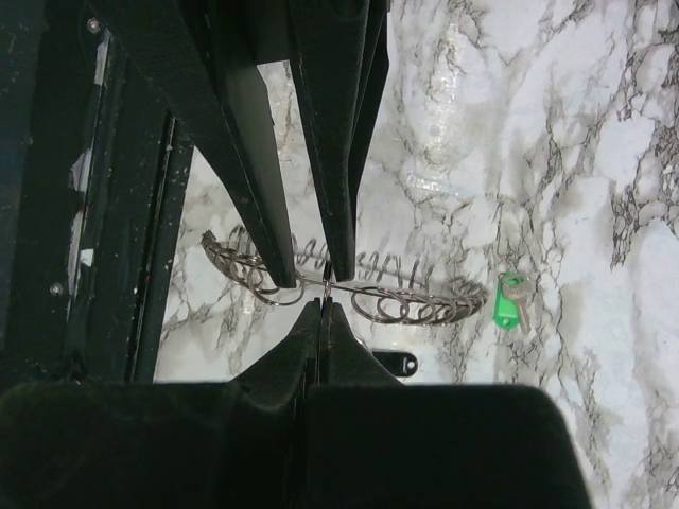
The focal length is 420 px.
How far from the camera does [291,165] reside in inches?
14.31

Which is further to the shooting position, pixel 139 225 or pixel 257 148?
pixel 139 225

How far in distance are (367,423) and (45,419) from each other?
0.026 meters

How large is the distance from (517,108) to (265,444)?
365 mm

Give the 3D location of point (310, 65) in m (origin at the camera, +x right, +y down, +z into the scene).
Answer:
(-0.007, -0.041, 0.089)

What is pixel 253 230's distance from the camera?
0.118m

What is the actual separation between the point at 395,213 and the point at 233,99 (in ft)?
0.888

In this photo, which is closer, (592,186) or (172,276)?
(592,186)

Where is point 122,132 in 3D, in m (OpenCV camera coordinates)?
(-0.198, -0.113, 0.372)

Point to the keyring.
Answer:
[416,301]

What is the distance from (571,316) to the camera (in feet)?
1.169

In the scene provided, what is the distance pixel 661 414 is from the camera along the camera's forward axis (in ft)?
1.173

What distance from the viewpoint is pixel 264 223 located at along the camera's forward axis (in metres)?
0.117

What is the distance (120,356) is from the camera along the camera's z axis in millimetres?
391

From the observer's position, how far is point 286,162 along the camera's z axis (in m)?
0.363

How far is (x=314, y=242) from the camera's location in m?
0.367

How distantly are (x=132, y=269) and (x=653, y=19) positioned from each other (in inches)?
19.40

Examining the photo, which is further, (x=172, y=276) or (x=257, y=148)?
(x=172, y=276)
